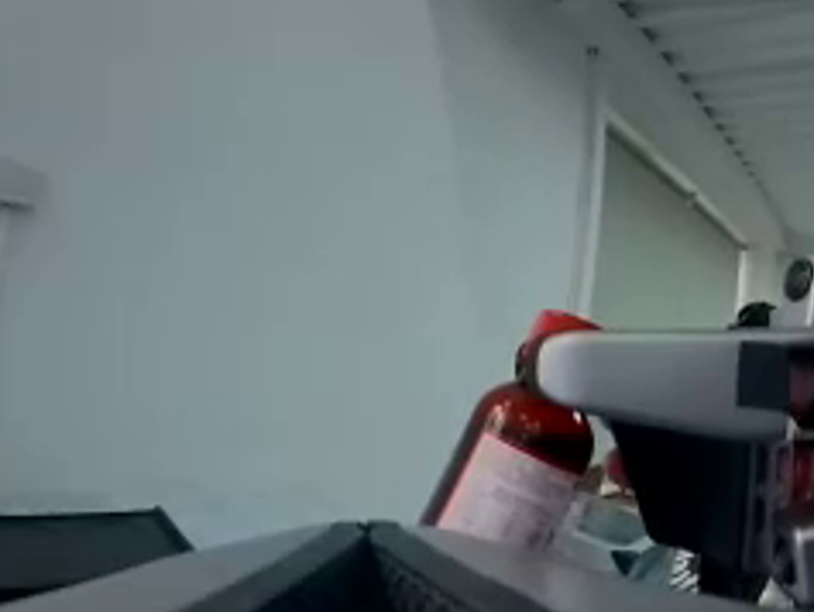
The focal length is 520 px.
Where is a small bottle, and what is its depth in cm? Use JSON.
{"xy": [523, 455], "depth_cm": 16.4}
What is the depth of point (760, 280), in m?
4.248
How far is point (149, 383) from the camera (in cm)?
104.6
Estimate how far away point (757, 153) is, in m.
3.030
